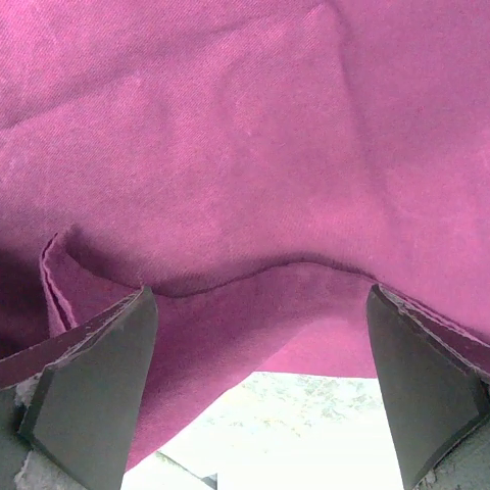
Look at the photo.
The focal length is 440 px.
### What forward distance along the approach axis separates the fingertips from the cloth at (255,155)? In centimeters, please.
6.9

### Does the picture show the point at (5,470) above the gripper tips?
no

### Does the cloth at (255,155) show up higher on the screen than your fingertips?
yes

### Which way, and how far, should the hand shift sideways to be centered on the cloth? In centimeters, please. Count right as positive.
-0.2

